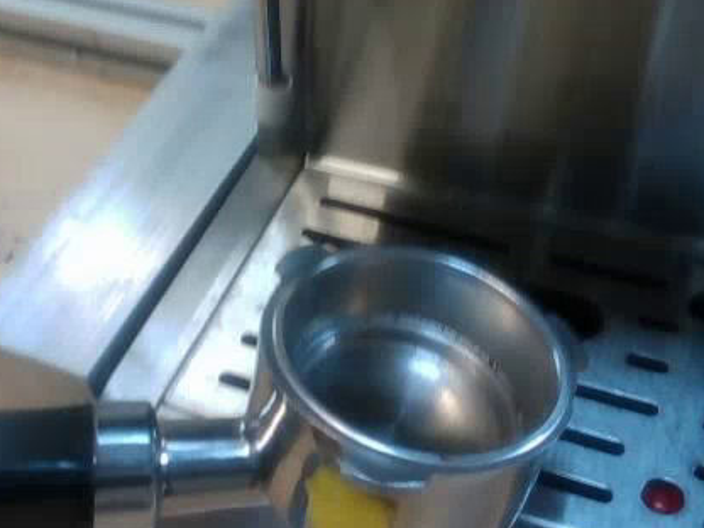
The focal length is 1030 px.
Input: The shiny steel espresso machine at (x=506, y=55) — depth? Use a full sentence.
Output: Seen from the camera, the shiny steel espresso machine at (x=506, y=55) lies at a depth of 31.0 cm.
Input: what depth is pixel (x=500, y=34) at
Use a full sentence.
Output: Pixel (x=500, y=34) has a depth from the camera of 30.6 cm.
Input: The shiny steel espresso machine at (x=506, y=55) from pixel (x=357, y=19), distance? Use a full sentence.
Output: distance from the shiny steel espresso machine at (x=506, y=55) to pixel (x=357, y=19) is roughly 4.7 cm
